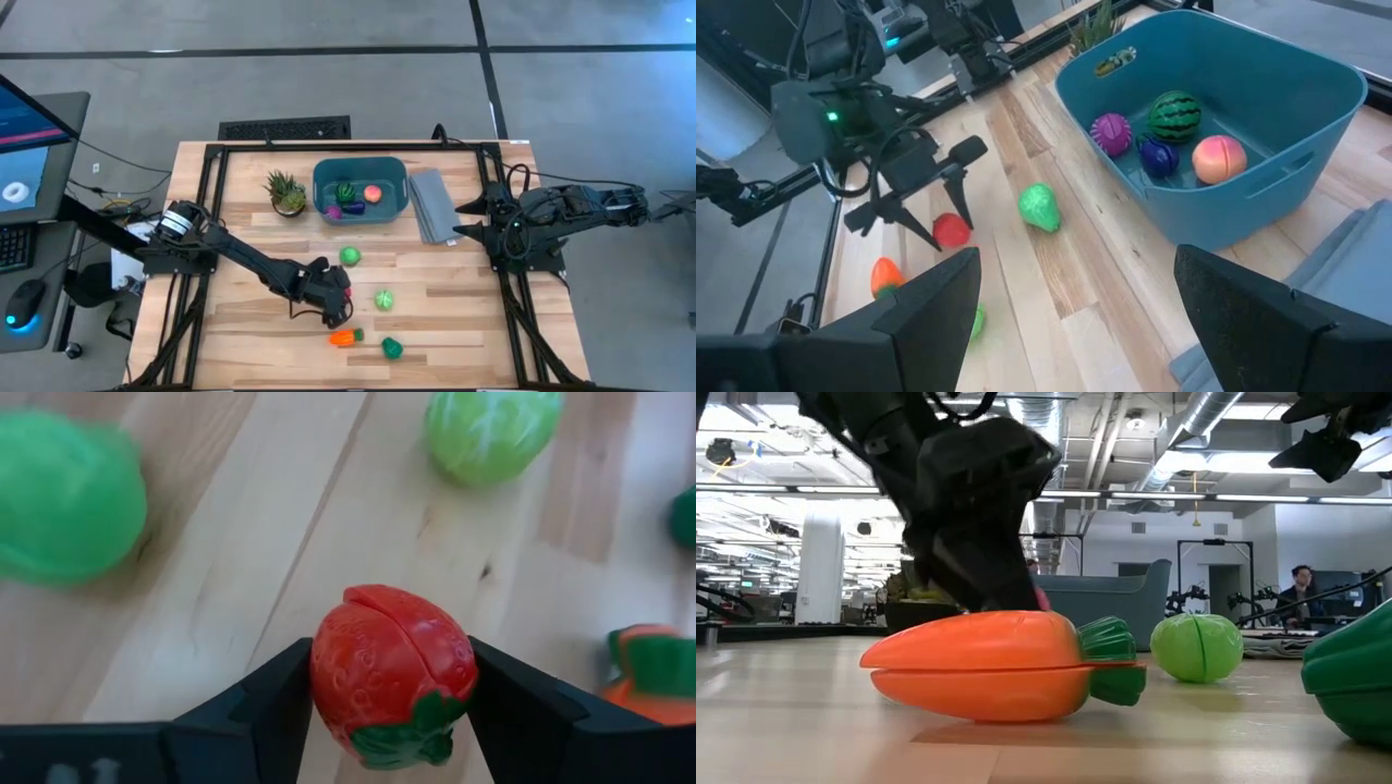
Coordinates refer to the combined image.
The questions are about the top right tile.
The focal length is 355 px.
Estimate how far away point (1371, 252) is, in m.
0.28
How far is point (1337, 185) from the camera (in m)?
0.34
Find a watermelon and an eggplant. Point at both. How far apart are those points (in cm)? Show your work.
Watermelon: at (1175, 115), depth ~ 41.5 cm
Eggplant: at (1157, 155), depth ~ 40.8 cm
Offset in the image plane ~ 5.6 cm
Depth offset = 41.5 - 40.8 = 0.7 cm
Distance = sqrt(offset in the image plane**2 + depth offset**2) = sqrt(5.6**2 + 0.7**2) = 5.6 cm
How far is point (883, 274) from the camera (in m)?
0.44
